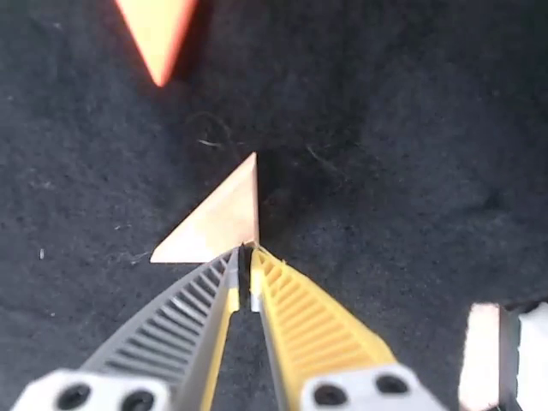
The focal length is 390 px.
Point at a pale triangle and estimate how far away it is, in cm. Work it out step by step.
Position in the image: (217, 224)
Opposite edges: (200, 204), (239, 244)
Apparent size = √((239 − 200)² + (244 − 204)²) = 56 px
True size ≈ 1.7 cm
Depth = focal length × true size / apparent size = 390 × 1.7 / 56 = 11.8 cm
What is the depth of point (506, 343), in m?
0.130
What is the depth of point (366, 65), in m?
0.097
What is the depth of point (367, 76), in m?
0.099
